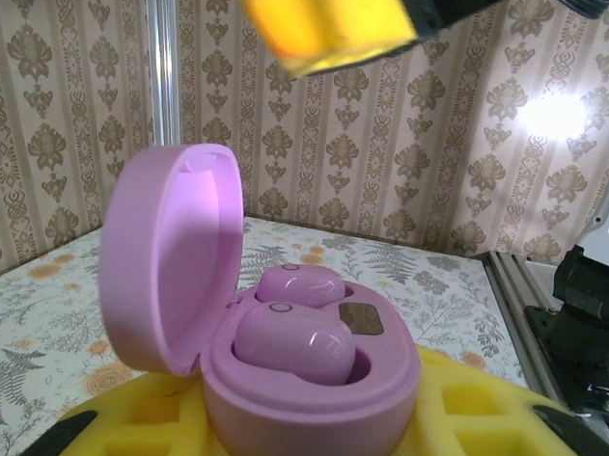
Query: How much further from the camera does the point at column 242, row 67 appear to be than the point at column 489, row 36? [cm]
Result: Roughly 12.6 centimetres.
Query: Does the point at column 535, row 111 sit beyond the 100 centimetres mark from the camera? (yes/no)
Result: No.
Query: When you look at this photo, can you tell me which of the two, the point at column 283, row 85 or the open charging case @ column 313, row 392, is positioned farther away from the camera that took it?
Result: The point at column 283, row 85.
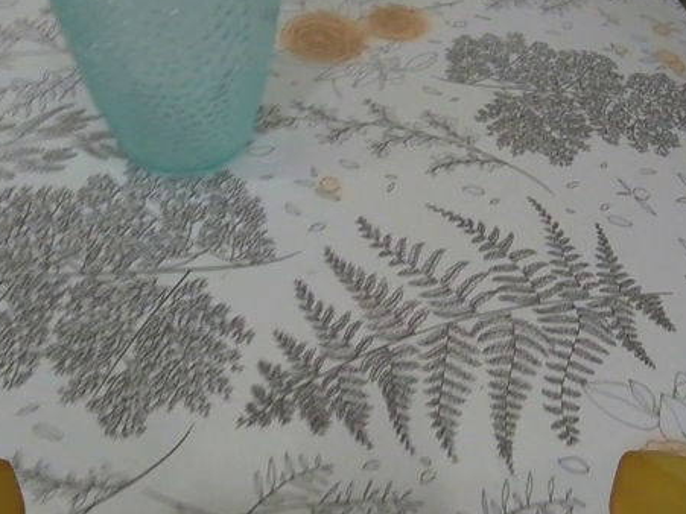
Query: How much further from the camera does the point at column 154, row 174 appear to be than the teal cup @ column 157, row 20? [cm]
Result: Roughly 6.7 centimetres.
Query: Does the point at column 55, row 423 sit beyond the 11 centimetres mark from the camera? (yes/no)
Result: Yes.
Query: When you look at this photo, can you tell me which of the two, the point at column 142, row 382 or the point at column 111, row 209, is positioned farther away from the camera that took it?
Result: The point at column 111, row 209.
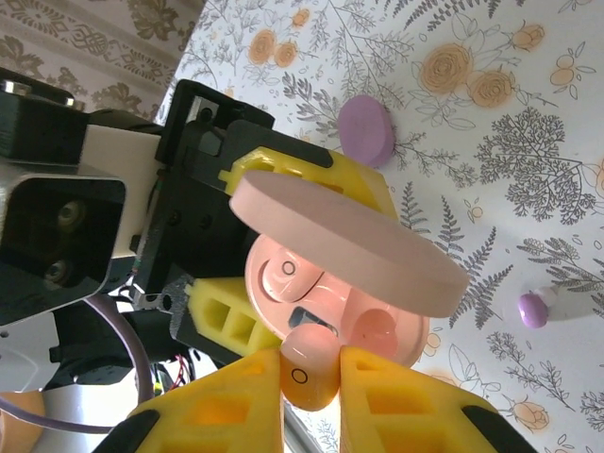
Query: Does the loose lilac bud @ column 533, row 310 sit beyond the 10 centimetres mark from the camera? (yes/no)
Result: Yes.
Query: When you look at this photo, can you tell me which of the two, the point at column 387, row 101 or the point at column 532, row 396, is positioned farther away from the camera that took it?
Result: The point at column 387, row 101.
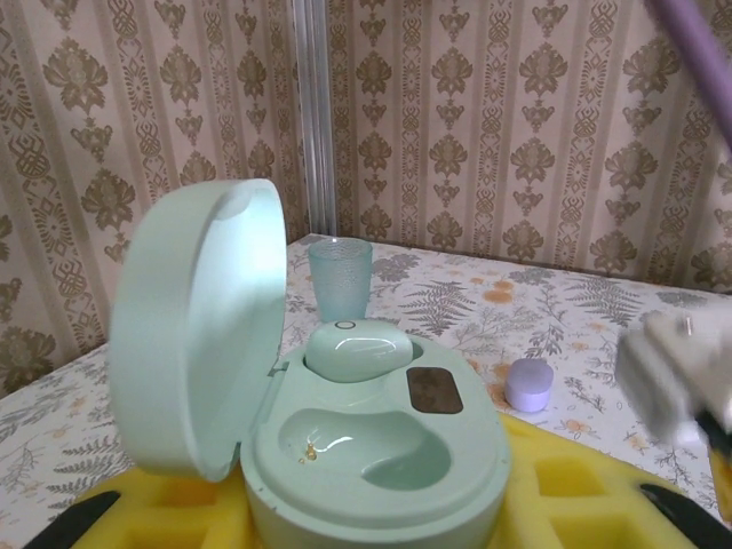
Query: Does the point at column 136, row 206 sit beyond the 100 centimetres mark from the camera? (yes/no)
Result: No.
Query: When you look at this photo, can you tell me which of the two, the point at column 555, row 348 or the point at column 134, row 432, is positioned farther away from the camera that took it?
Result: The point at column 555, row 348.
